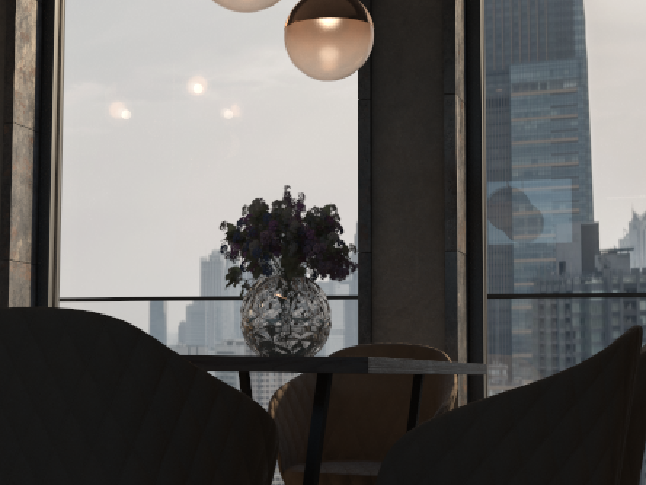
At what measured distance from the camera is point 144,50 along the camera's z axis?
18.7 ft

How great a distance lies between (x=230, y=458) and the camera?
2036 mm

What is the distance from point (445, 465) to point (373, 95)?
118 inches

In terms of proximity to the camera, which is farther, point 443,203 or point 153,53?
point 153,53

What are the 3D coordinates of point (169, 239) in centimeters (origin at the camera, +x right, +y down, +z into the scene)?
(-67, -1, 557)

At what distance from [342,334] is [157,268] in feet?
2.86

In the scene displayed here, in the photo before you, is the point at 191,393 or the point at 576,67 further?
the point at 576,67

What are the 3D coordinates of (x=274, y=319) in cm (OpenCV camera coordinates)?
(-11, 18, 293)

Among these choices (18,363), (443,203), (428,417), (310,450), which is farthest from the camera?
(443,203)

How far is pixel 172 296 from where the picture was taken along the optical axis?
5539 mm

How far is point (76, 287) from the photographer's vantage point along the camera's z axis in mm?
5661

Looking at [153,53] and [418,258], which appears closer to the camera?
[418,258]

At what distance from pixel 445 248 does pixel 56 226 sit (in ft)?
6.00

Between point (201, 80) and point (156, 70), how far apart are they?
0.73ft

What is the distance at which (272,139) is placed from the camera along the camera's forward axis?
5490mm

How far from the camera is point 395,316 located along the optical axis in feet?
16.4

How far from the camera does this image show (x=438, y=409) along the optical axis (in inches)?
146

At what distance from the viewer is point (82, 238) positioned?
18.6 feet

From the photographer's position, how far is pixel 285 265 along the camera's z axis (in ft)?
9.61

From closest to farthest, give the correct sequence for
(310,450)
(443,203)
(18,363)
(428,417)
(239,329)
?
1. (18,363)
2. (310,450)
3. (428,417)
4. (443,203)
5. (239,329)

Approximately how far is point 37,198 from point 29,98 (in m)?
0.45

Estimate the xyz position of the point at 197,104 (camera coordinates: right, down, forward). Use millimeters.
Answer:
(-550, -604, 5593)

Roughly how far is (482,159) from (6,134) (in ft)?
6.64
